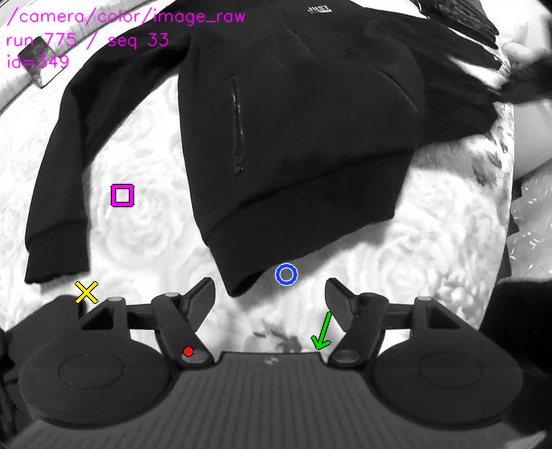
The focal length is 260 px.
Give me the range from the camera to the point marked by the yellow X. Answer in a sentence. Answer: The distance from the camera to the point marked by the yellow X is 216 mm.
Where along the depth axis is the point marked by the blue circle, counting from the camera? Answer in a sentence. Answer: The camera is separated from the point marked by the blue circle by 231 mm.
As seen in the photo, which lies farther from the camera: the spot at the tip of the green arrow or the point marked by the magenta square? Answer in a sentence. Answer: Comparing the spot at the tip of the green arrow with the point marked by the magenta square, the object at greater depth is the point marked by the magenta square.
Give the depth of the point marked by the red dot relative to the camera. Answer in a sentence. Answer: The camera depth at the point marked by the red dot is 64 mm.
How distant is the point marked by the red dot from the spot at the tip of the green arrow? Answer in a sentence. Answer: distance from the spot at the tip of the green arrow to the point marked by the red dot is roughly 175 mm
